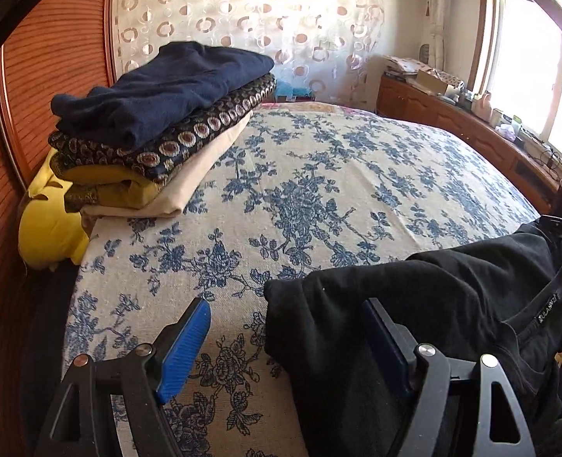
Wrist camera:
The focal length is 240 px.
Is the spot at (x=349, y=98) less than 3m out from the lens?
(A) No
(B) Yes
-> B
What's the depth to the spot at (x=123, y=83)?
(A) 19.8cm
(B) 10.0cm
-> A
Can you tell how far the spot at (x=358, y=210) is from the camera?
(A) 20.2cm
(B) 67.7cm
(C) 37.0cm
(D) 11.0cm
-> A
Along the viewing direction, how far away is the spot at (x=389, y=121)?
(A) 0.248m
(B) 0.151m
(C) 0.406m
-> C
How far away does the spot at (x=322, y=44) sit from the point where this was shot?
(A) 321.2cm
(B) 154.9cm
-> B
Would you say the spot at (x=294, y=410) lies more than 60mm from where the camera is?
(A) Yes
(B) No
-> A
